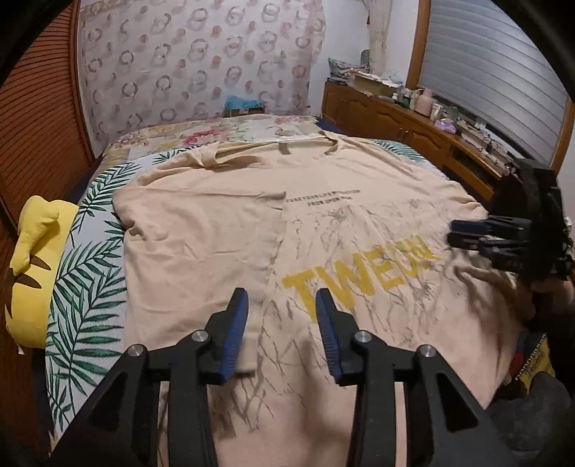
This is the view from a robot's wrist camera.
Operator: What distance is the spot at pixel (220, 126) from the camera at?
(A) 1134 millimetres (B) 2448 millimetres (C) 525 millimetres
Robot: A
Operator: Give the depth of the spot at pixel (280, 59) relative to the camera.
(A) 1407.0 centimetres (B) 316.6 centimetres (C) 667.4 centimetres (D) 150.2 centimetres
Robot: D
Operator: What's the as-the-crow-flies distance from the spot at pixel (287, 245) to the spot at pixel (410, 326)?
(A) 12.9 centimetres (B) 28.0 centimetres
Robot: A
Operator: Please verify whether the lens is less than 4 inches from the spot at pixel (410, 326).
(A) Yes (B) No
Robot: B
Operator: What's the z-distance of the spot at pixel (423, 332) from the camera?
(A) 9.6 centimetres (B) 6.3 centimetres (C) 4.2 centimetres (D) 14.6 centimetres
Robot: D
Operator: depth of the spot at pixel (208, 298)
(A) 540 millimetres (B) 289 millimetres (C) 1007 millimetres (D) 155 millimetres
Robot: D
